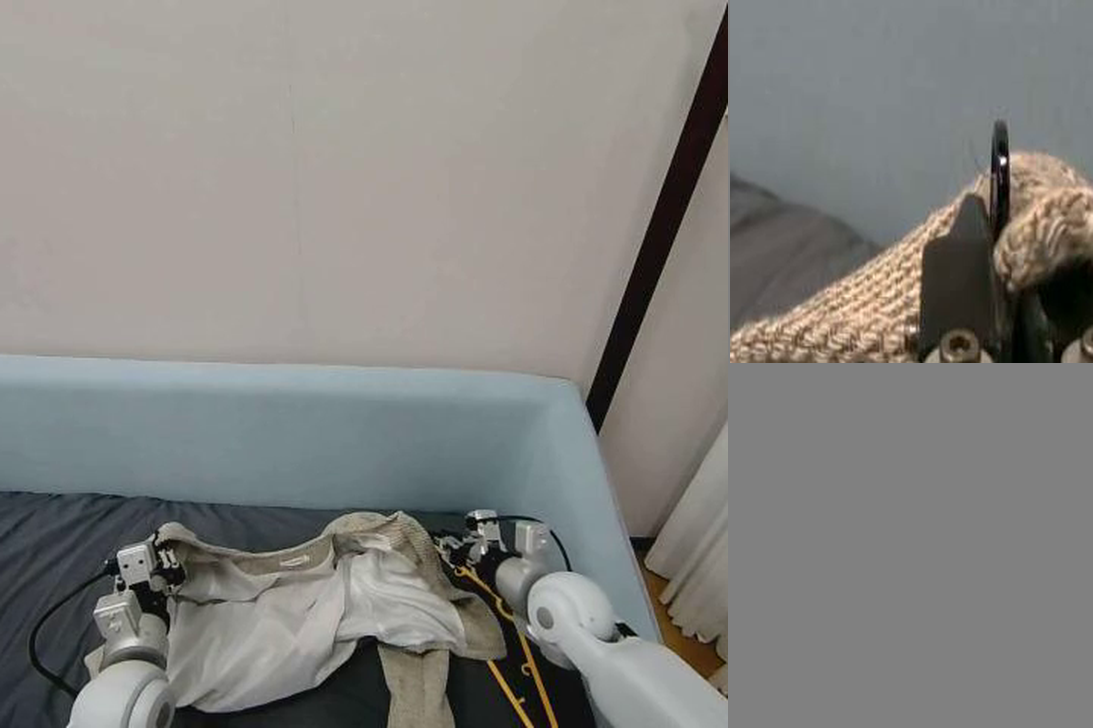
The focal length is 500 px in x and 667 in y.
In this image, the depth of the knit @ (1073,246) is roughly 94 mm.
As far as I can tell, the surface at (801,122) is 607 mm from the camera.
Looking at the surface at (858,71) and the surface at (1069,76), the camera sits closer to the surface at (1069,76).
The surface at (1079,84) sits 477 mm from the camera.
The surface at (865,199) sits 602 mm from the camera.
From the viewpoint of this photo, the surface at (987,234) is 108 mm away.
